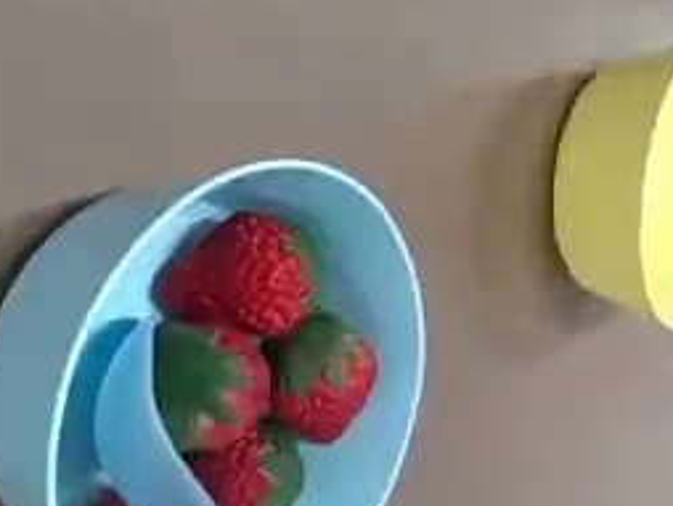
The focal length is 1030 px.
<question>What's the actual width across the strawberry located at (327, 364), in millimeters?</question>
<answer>28 millimeters</answer>
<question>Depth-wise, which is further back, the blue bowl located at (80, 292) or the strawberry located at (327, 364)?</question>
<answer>the strawberry</answer>
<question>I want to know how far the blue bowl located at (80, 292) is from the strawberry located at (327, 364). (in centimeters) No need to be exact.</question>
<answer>8 centimeters</answer>
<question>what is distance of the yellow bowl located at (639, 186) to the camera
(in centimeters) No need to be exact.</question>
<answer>38 centimeters</answer>
